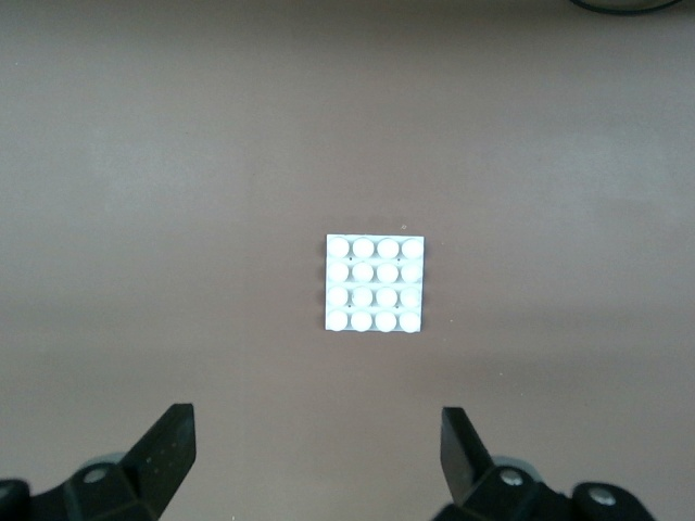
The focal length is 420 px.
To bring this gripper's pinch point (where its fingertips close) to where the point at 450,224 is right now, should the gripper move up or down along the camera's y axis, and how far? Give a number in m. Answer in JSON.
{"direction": "up", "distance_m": 0.110}

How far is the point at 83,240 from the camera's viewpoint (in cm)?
56.1

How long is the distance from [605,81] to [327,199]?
1.277ft

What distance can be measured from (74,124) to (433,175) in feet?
1.567

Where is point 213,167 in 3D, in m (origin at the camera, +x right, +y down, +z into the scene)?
(-0.180, -0.124, 0.551)

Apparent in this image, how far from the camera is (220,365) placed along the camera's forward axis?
57.4 cm

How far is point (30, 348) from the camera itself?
0.575 metres

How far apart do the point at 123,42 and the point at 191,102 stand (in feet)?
0.381

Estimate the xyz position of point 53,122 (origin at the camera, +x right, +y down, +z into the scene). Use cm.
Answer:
(-39.1, -18.5, 54.8)

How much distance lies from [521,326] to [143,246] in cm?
51.9

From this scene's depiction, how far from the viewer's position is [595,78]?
536 millimetres

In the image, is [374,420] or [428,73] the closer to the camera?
[428,73]

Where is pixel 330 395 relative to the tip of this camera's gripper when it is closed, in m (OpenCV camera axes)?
(-0.016, 0.124, 0.413)

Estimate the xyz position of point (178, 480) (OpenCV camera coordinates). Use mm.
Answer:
(-57, 73, 139)

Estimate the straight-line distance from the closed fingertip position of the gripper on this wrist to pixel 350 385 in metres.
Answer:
0.426

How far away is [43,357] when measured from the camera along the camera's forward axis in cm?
57.6

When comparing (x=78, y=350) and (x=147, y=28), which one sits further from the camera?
(x=78, y=350)

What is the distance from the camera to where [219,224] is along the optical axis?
0.558 metres

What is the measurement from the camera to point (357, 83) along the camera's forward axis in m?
0.540

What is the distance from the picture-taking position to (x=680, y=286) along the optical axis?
21.98 inches

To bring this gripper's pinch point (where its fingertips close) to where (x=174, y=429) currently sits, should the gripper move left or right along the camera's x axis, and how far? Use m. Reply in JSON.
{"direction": "left", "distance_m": 0.045}

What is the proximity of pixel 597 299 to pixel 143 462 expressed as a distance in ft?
1.934

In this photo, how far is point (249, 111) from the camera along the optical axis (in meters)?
0.545

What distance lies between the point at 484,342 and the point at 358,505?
29.1 centimetres
